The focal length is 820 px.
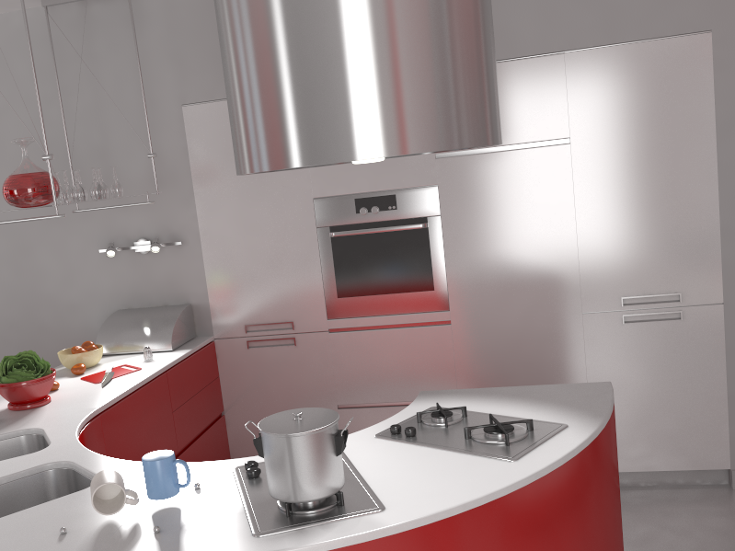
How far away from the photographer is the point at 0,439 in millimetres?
2721

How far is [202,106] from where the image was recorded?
3.94m

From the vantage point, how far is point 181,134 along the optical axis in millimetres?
3980

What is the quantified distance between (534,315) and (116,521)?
2396 mm

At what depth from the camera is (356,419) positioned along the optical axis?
405cm

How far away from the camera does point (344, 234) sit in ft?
12.7

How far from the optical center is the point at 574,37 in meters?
3.61

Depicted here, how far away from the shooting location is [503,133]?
12.2ft

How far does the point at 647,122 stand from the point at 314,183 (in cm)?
151

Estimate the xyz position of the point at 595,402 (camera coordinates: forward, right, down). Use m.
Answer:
(2.42, 0.67, 0.37)

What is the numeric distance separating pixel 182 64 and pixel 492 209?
5.37 feet

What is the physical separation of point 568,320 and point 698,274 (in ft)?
1.93

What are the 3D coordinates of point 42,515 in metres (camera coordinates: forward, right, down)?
(1.97, -0.80, 0.59)

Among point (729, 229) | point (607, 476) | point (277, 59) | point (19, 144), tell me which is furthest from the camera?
point (729, 229)

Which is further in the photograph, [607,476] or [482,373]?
[482,373]

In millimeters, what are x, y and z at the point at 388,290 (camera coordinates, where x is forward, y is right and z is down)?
(3922, 101, 71)

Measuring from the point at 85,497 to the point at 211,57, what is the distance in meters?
2.44

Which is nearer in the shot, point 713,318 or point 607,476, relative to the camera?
point 607,476

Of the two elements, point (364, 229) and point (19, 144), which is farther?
point (364, 229)

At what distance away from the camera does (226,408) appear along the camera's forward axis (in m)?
4.15

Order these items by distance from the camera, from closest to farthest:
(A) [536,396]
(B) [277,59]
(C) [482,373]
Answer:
(B) [277,59] → (A) [536,396] → (C) [482,373]

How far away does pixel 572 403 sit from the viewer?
7.97ft

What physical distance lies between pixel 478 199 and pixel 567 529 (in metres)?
2.00
